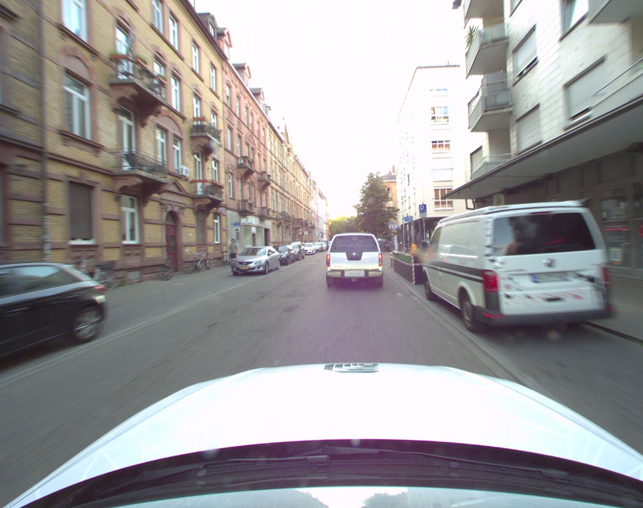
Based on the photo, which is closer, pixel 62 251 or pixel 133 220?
pixel 62 251

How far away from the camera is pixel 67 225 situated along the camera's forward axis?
37.5 ft

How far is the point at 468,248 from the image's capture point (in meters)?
5.27

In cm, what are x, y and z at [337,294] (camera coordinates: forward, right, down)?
(946, 48, 112)

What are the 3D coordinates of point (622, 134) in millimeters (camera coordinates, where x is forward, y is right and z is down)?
(6904, 6838, -2683)

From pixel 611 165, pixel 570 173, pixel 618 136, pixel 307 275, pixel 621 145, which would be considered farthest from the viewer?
pixel 307 275

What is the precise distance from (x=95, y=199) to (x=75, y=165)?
1.37 m

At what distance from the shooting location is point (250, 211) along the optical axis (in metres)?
28.2

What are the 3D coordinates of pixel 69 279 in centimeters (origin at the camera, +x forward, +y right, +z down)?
(589, -416, 40)

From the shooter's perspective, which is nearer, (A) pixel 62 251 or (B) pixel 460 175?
(A) pixel 62 251

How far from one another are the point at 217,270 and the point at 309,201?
58.0m

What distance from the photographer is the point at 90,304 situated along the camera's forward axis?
6.22 metres

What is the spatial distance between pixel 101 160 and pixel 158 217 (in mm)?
3960

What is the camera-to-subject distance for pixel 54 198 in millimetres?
10982

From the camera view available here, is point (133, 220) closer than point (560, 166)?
No

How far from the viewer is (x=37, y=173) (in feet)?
34.1

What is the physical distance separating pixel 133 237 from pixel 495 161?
15.8 metres

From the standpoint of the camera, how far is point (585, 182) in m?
9.40

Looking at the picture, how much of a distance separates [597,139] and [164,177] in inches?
686

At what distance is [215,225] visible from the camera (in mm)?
23785

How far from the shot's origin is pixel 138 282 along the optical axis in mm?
14882

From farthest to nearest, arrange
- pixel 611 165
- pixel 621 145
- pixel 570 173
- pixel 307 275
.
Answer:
1. pixel 307 275
2. pixel 570 173
3. pixel 611 165
4. pixel 621 145

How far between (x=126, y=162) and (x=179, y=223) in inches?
217
